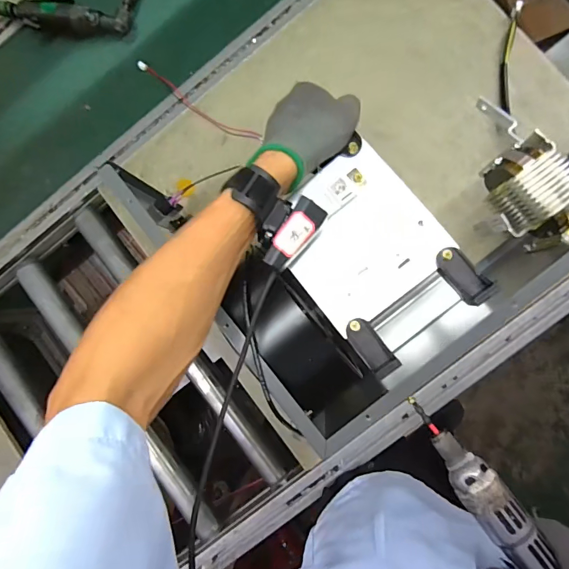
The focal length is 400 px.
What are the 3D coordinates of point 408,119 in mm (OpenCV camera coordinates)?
(200, -267, 639)

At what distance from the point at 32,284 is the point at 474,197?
0.78m

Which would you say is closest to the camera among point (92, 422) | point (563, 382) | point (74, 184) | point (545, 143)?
point (92, 422)

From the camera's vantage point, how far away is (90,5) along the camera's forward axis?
68.2 centimetres

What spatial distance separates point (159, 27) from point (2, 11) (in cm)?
27.9

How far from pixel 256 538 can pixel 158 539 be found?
0.52 m

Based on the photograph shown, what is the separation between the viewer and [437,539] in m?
0.42

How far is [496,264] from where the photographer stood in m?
0.61

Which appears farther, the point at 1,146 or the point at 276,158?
the point at 1,146

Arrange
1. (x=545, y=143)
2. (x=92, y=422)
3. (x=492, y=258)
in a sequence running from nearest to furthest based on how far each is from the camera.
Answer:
1. (x=92, y=422)
2. (x=545, y=143)
3. (x=492, y=258)

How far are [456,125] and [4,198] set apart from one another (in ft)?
2.60

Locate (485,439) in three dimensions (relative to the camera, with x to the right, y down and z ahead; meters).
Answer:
(0.651, 0.501, 1.313)

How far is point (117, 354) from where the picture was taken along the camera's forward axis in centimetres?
25.8

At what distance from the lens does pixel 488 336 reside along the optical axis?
0.62 metres

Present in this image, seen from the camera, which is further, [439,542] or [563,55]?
[563,55]

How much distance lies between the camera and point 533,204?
0.45 metres

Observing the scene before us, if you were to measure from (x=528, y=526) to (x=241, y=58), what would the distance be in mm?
739

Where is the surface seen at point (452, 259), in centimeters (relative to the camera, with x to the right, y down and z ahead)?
(16.0, -2.5, 38.1)

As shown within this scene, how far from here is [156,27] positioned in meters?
0.69

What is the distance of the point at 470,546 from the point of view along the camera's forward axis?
1.374ft

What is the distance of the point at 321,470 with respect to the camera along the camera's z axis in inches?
25.33

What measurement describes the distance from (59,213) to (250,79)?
1.371ft
